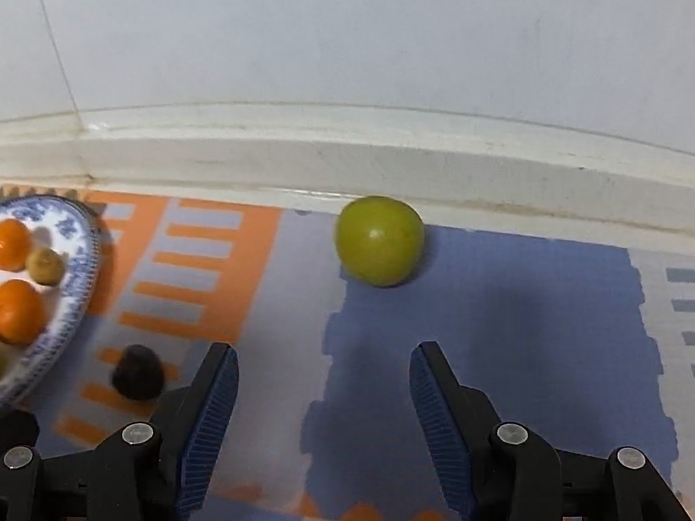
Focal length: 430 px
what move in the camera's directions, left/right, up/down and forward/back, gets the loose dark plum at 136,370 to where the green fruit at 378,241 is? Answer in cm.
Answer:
11.6 cm right, 6.2 cm up and 2.9 cm forward
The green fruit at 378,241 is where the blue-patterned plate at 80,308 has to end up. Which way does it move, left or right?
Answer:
right
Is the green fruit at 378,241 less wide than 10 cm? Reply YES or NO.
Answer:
YES
